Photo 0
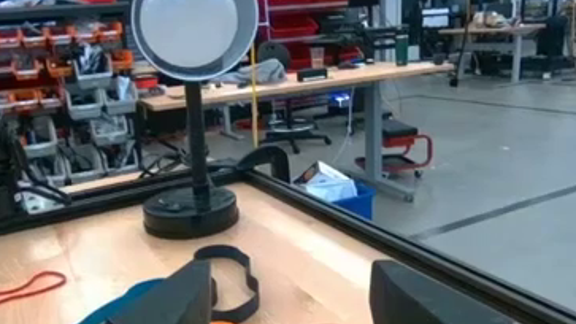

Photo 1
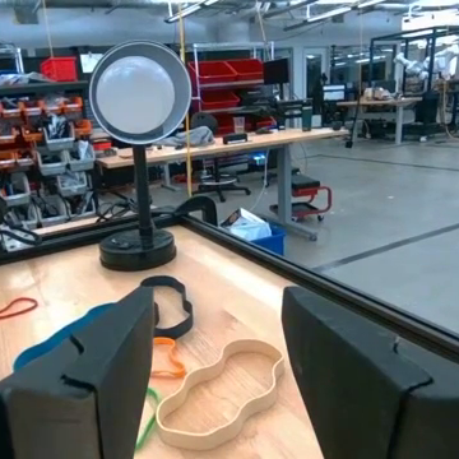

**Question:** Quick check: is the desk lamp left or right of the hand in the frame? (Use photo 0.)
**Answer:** Left

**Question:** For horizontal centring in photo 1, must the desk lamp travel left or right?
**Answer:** Right

